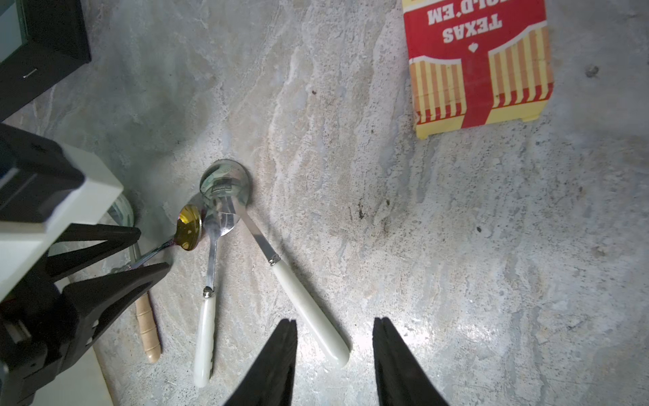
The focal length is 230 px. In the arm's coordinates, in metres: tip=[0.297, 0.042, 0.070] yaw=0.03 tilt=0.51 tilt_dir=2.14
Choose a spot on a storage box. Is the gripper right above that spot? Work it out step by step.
Storage box: at (478, 44)
Where the gripper would land: (357, 274)
Gap right in the picture ≈ 0.065 m
Gap up in the picture ≈ 0.125 m
Picture right, in the arm's axes = (cos(yaw), sin(yaw)) = (cos(0.03), sin(0.03)) = (1.000, 0.030)
Picture up, in the arm's axes = (-sin(yaw), cos(yaw)) = (-0.030, 1.000)
Move = gap right · picture right + gap up · picture up = 0.065 · (1.000, 0.030) + 0.125 · (-0.030, 1.000) = (0.061, 0.127) m
Target = tip + move = (0.297, 0.042) + (0.061, 0.127) = (0.358, 0.169) m
Length of the move = √(0.061² + 0.127²) = 0.141 m
Lined up (within 0.02 m)? 0.141 ≥ 0.02, so no
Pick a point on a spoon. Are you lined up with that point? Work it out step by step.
Spoon: at (332, 344)
Where the gripper would land: (357, 274)
Gap right in the picture ≈ -0.015 m
Gap up in the picture ≈ -0.044 m
Picture right, in the arm's axes = (cos(yaw), sin(yaw)) = (cos(0.03), sin(0.03)) = (1.000, 0.030)
Picture up, in the arm's axes = (-sin(yaw), cos(yaw)) = (-0.030, 1.000)
Move = gap right · picture right + gap up · picture up = -0.015 · (1.000, 0.030) + (-0.044) · (-0.030, 1.000) = (-0.014, -0.044) m
Target = tip + move = (0.297, 0.042) + (-0.014, -0.044) = (0.283, -0.002) m
Length of the move = √((-0.014)² + (-0.044)²) = 0.046 m
Lined up (within 0.02 m)? 0.046 ≥ 0.02, so no
